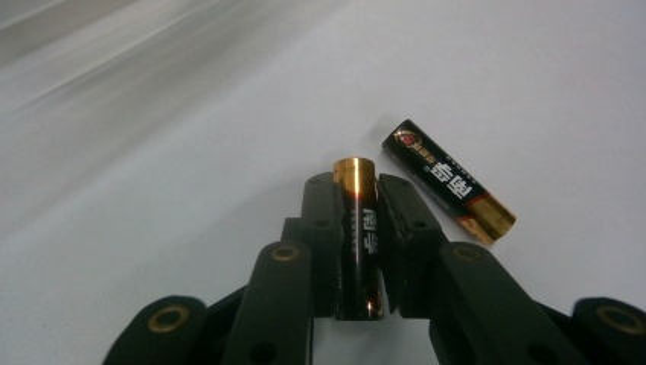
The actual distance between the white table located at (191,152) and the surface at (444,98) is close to 102 mm.
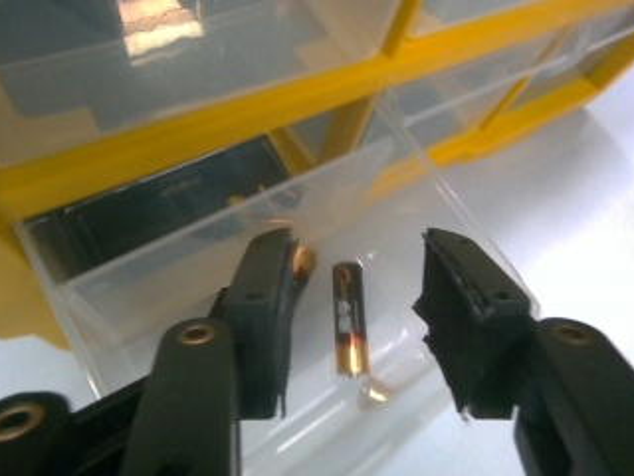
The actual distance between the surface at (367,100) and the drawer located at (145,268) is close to 94 mm.
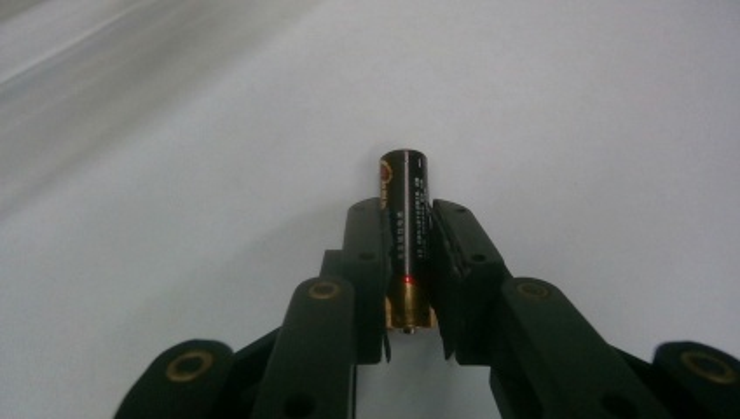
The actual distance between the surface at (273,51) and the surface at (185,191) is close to 55 mm.
